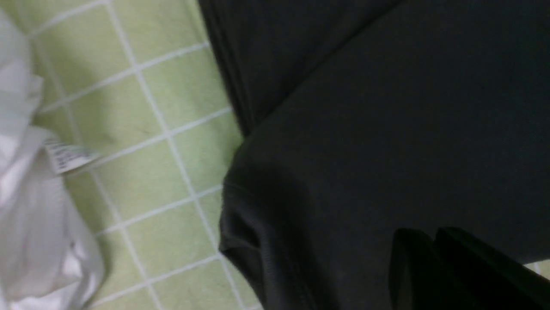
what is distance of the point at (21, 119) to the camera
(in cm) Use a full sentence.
From where the picture was taken, the point at (21, 119) is about 17.7 cm away.

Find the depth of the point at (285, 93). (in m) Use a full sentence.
In camera coordinates, the point at (285, 93) has a depth of 0.225 m.

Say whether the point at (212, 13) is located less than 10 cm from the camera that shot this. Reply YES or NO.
NO.

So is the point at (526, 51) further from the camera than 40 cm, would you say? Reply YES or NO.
NO.

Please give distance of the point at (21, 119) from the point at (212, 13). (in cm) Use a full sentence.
The direct distance between the point at (21, 119) and the point at (212, 13) works out to 10.9 cm.

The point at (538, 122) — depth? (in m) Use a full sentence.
Relative to the camera, the point at (538, 122) sits at a depth of 0.225 m.

